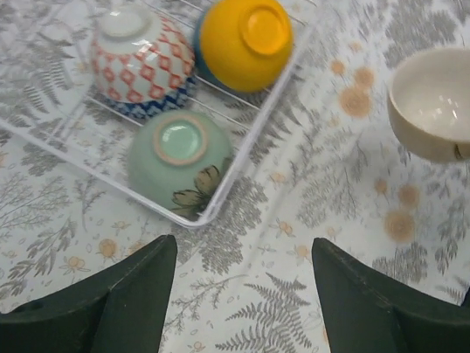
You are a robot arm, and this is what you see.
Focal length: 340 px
Q1. If the camera wanted to lean toward the rack at (35, 91), which way would it lean, right or left?
A1. left

Q2. Suppose the robot wants the white bowl at (141, 55) to leave its view as fast as possible. Should it rotate the camera right or left?
A2. right

